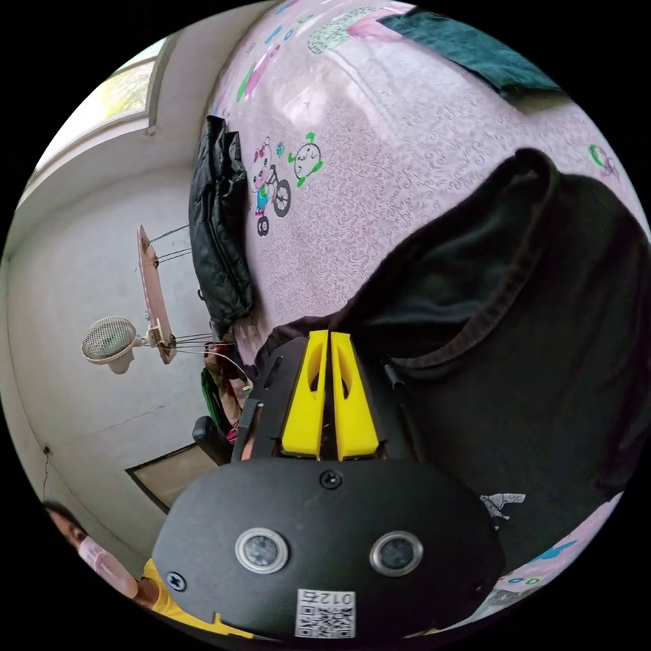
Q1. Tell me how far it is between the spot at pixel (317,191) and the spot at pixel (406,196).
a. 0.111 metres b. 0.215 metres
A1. a. 0.111 metres

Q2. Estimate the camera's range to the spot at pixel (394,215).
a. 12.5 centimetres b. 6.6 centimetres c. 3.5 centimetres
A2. a. 12.5 centimetres

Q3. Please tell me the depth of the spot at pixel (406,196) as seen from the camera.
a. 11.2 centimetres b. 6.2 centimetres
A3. a. 11.2 centimetres

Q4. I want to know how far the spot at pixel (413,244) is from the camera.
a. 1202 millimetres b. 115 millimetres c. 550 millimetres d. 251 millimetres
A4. b. 115 millimetres

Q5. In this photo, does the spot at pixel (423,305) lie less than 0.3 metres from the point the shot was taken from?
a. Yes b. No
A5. a. Yes

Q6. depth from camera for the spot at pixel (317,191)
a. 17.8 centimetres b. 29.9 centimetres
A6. a. 17.8 centimetres

